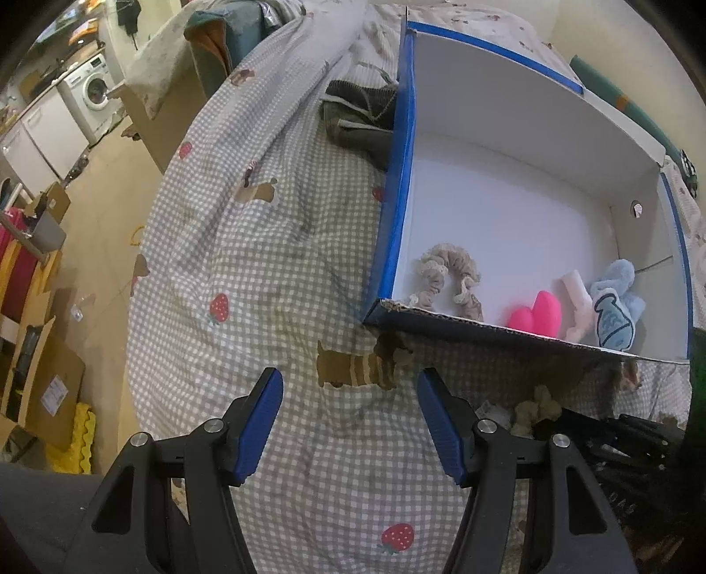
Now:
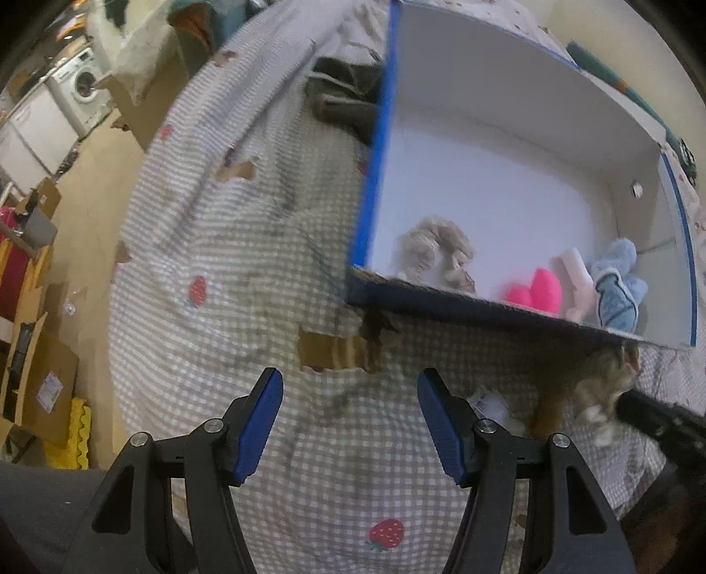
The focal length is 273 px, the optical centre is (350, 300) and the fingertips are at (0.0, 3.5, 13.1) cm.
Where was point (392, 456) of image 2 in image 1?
[404, 465]
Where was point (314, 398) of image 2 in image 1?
[332, 412]
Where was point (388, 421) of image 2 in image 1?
[400, 433]
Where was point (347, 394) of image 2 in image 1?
[363, 408]
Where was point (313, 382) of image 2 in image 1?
[331, 397]
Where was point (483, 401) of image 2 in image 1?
[487, 414]
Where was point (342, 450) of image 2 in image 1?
[357, 459]
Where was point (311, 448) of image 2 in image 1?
[329, 458]
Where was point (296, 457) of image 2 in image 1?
[315, 466]
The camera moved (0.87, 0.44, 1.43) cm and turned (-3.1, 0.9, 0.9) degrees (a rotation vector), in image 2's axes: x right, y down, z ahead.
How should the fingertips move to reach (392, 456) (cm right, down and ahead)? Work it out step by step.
Same point in image 1: (404, 465)
Lens distortion: too large to triangulate
Depth by eye ≈ 13.8 cm
Right of the camera ≈ 2.5 cm
Down from the camera ≈ 9.0 cm
Offset = (right, down, depth) − fingertips = (2.5, 9.0, 13.8) − (0.0, 3.5, 13.1) = (2.5, 5.5, 0.7) cm
Would closing now pinch that exact spot? no
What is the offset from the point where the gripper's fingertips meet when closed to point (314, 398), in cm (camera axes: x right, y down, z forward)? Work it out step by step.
Same point in image 1: (332, 412)
Lens distortion: small
With the camera's turn undone = (332, 412) rotated by (3.1, -0.9, -0.9) degrees = (330, 396)
Disparity in x = 330 − 314 = 16 px
Pixels from centre = 330 − 350 = -20 px
Depth = (focal length × move right − pixels from centre × move ahead) ÷ disparity = (273 × 0.87 − (-20) × 1.43) ÷ 16 = (237.51 − (-28.6)) ÷ 16 = 266.11 ÷ 16 = 16.6 cm
Right of the camera ≈ -2.3 cm
Down from the camera ≈ 6.3 cm
Offset = (right, down, depth) − fingertips = (-2.3, 6.3, 16.6) − (0.0, 3.5, 13.1) = (-2.3, 2.8, 3.5) cm
Would closing now pinch that exact spot? no
